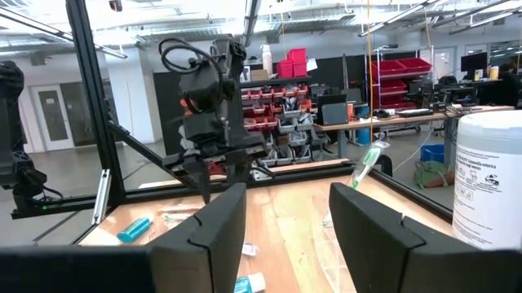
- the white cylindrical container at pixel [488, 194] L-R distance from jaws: 223 mm right
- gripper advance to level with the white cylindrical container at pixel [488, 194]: 141 mm
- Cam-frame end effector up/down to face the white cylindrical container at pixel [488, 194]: down
